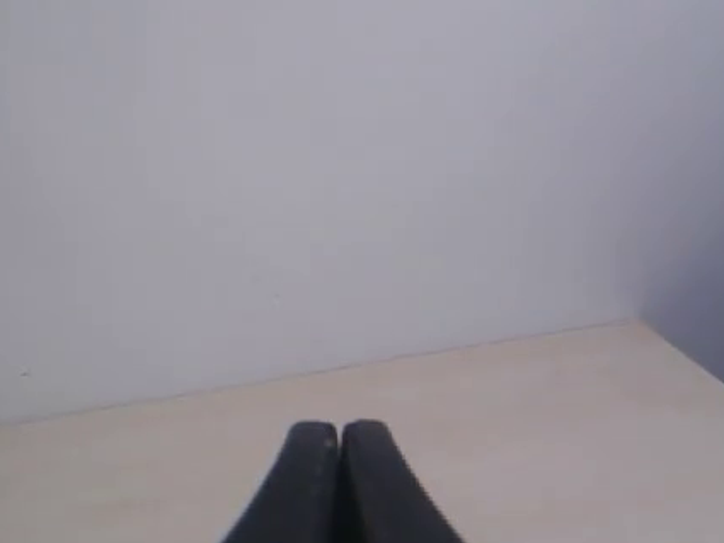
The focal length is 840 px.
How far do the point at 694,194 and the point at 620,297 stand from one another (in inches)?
4.14

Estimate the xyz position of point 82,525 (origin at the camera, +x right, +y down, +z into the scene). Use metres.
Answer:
(-0.186, 0.169, 0.561)

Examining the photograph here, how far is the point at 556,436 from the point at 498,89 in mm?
256

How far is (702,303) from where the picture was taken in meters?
0.761

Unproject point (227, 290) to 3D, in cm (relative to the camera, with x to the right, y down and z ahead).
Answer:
(-10.7, 1.5, 66.2)

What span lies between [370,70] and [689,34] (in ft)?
0.788

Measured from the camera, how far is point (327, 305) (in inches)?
27.05

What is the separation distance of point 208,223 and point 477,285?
0.231 metres

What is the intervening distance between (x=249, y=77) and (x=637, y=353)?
1.278ft

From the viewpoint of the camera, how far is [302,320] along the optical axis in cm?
69.0

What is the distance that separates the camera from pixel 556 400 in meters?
0.652

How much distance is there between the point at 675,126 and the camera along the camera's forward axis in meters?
0.667

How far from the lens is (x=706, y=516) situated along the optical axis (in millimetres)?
523

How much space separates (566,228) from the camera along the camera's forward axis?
2.281 ft

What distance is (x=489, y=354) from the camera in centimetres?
72.3

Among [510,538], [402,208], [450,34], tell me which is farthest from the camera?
[402,208]

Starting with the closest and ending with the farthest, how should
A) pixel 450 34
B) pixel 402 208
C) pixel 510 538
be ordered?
pixel 510 538
pixel 450 34
pixel 402 208

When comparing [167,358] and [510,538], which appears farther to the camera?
[167,358]

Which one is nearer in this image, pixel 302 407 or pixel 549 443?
pixel 549 443

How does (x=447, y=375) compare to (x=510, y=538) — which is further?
(x=447, y=375)

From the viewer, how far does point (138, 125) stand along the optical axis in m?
0.584

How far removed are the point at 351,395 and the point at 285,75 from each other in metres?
0.261

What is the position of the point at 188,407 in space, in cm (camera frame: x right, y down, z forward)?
(-14.2, 11.1, 68.6)
